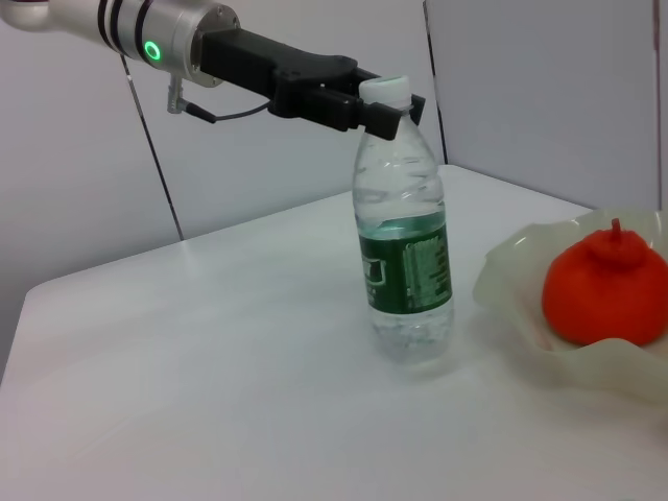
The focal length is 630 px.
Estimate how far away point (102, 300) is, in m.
0.690
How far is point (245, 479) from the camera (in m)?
0.380
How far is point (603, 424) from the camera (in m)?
0.367
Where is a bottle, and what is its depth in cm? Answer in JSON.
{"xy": [398, 185], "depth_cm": 40.2}
